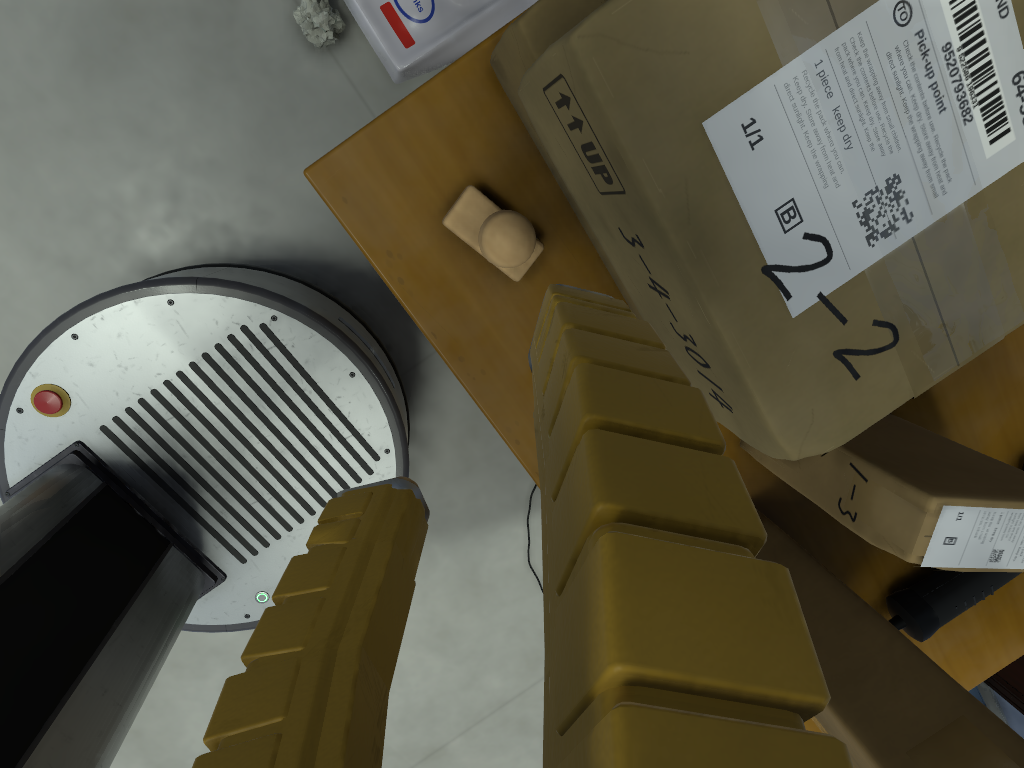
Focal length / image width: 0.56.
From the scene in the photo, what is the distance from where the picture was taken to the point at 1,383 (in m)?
1.001

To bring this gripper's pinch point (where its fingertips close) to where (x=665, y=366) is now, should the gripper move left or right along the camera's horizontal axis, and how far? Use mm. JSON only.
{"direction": "right", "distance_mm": 17}

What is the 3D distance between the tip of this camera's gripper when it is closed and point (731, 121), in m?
0.149

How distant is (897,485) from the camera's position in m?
0.317

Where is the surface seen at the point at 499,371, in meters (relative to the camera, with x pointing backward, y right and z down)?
(-0.413, -0.009, -0.009)

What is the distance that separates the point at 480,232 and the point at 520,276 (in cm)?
6.4

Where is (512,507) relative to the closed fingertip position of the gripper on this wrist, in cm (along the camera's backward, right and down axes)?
(-110.4, -0.3, 24.0)

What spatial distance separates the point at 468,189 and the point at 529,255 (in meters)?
0.071

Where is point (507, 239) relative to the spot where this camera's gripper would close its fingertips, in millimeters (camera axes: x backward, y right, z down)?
(-171, -6, -100)

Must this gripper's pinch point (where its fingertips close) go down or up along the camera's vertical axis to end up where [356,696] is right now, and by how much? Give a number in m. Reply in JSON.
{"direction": "down", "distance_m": 0.027}

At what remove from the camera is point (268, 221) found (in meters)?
0.999

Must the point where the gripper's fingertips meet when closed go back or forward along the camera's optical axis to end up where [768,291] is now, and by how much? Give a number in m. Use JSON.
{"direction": "forward", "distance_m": 0.085}

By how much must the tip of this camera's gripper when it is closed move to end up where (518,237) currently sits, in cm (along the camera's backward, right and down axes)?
(-17.2, 0.0, -10.1)

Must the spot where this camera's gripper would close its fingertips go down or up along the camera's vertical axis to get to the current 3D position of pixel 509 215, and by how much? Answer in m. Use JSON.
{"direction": "up", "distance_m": 0.113}

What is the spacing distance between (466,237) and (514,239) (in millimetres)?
64

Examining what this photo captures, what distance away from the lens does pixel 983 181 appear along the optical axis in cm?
22.6

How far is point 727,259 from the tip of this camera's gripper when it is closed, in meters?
0.130

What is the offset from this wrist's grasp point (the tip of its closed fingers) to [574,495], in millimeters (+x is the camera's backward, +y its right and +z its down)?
(79, 3, -11)

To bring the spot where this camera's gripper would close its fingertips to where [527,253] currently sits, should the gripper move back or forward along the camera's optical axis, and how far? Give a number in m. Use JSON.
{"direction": "forward", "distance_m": 0.179}

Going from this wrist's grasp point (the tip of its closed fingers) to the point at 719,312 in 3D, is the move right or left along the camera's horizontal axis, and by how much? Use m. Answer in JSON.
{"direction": "right", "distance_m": 0.076}
